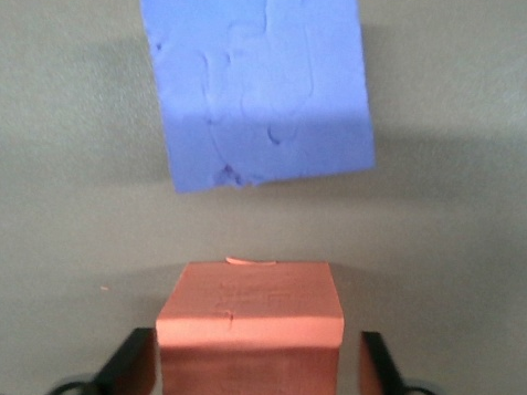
Question: my fingertips and the orange block at column 250, row 312: how far apart in m? Leave out the unit.
Answer: 0.034

Question: Could you tell me how far to the left or right the purple-blue block at column 259, row 74 is from the fingers in m? Leave out the unit. Use signs: + is right.
Answer: 0.003

Question: How much up or down, in tool terms, separates the jaws' aim from the purple-blue block at column 259, row 74 in m? Leave out the unit. Count down as positive.
Answer: -0.102

Question: i need the depth for the purple-blue block at column 259, row 74
[m] Leave out the unit.
Answer: 0.124

